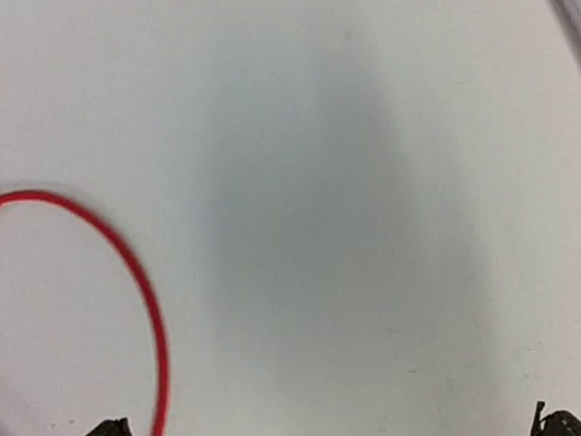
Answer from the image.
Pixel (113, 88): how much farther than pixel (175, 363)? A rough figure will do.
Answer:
47mm
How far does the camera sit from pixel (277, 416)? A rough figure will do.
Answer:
245mm
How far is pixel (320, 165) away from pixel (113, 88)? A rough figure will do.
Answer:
149mm
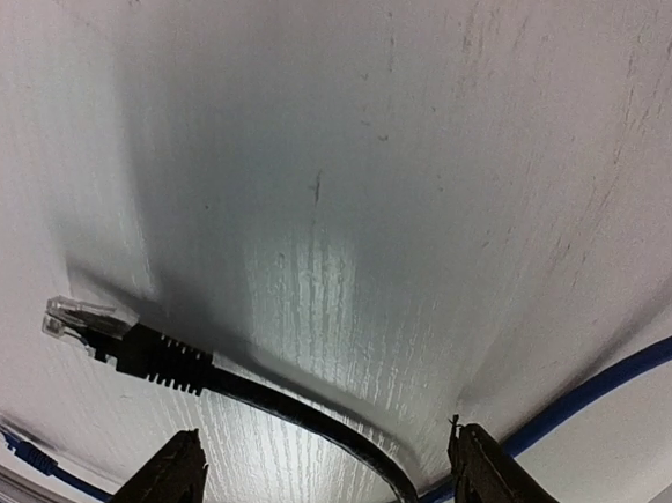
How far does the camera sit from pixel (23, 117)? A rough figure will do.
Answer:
65mm
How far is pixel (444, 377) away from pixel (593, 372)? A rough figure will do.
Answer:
44mm
